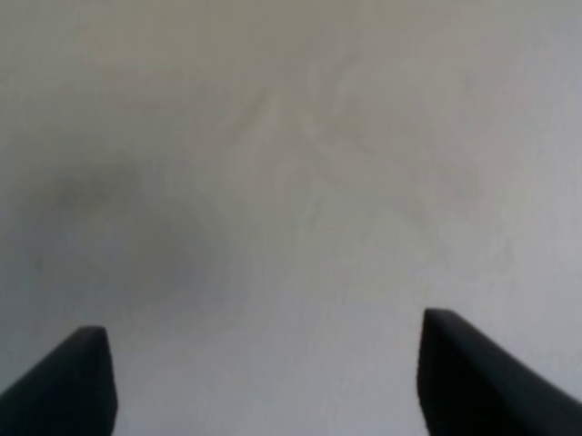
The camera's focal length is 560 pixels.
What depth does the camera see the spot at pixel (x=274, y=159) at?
~366 millimeters

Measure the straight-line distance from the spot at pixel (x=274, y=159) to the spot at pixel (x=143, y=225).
~94 millimeters

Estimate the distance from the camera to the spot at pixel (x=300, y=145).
~369 millimeters

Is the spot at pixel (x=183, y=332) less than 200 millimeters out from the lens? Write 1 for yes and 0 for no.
0

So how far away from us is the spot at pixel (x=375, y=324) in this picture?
~343 millimeters

